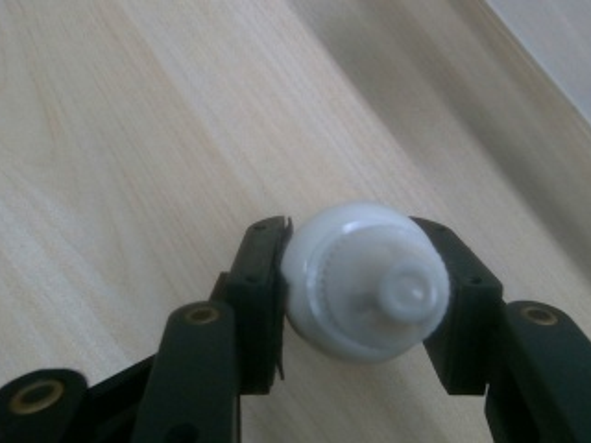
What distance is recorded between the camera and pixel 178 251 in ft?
0.418

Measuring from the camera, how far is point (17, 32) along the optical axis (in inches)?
5.33

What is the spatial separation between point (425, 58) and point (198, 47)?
7.7 centimetres

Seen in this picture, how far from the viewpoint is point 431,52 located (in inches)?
5.35

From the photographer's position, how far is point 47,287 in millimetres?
126

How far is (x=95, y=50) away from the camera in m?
0.135

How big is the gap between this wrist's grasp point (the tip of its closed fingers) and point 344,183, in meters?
0.027

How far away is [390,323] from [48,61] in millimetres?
137

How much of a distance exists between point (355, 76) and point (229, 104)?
1.70 inches

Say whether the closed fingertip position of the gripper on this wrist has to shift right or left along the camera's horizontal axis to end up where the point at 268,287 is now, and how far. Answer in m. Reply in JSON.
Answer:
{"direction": "left", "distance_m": 0.017}

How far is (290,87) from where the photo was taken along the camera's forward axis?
0.134m

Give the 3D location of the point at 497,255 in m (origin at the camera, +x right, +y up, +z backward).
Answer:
(0.066, -0.011, -0.128)

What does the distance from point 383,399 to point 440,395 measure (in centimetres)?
1.8

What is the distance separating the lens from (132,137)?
0.132 metres

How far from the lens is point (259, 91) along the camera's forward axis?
0.439 feet

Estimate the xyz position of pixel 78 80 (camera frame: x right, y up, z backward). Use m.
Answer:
(-0.071, 0.047, -0.134)

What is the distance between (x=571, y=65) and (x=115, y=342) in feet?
0.581

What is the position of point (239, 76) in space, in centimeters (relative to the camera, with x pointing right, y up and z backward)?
(-1.9, 4.8, -13.4)

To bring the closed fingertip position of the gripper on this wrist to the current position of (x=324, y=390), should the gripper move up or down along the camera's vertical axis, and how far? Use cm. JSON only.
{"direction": "down", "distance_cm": 4.5}

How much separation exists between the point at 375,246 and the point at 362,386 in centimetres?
7.0

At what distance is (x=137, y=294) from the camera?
0.413ft

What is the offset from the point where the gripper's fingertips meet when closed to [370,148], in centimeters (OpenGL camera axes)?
(1.2, 3.1, -2.0)
